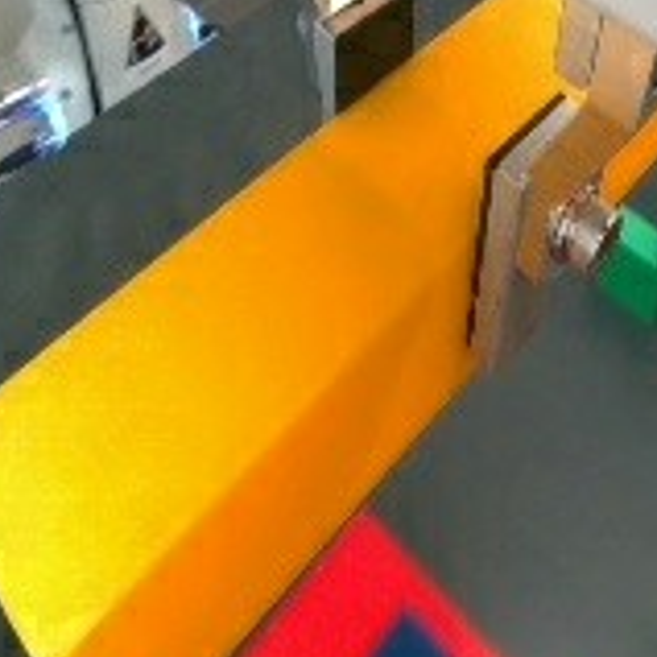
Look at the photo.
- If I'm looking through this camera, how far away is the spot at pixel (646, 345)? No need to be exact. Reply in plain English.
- Somewhere near 51 centimetres.
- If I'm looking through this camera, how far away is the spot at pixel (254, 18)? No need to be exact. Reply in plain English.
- Somewhere near 47 centimetres.
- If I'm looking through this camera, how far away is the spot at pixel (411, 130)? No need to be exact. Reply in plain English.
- Somewhere near 15 centimetres.
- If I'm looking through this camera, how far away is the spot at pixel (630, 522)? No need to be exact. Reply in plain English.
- Somewhere near 43 centimetres.
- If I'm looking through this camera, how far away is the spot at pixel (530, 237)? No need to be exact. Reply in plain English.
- Somewhere near 12 centimetres.
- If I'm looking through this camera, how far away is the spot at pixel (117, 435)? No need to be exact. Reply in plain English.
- Somewhere near 11 centimetres.
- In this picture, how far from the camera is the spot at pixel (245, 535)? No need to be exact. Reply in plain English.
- Roughly 11 centimetres.
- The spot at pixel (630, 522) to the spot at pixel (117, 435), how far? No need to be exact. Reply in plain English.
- About 41 centimetres, straight-line.
